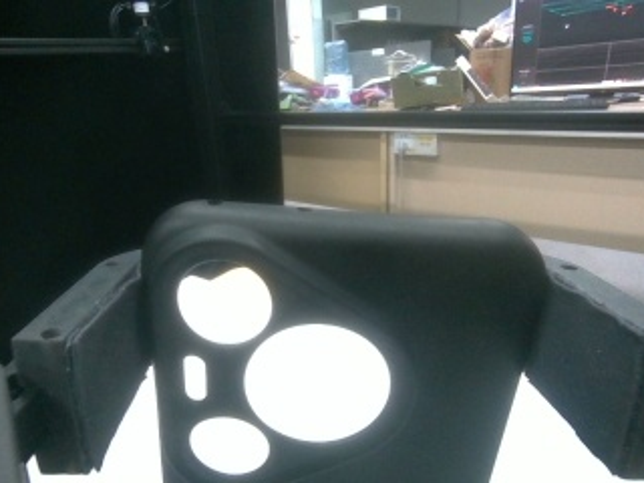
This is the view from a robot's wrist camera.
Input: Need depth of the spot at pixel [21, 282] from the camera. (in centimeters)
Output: 106.6 cm
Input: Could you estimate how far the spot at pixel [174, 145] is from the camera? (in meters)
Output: 1.431 m
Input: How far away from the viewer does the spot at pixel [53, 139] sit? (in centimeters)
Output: 110.6 cm
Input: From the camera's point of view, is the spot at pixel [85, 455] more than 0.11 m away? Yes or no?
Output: No
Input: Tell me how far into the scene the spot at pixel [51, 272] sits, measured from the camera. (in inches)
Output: 44.6 in
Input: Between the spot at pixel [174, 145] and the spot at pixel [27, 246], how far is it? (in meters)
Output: 0.558 m
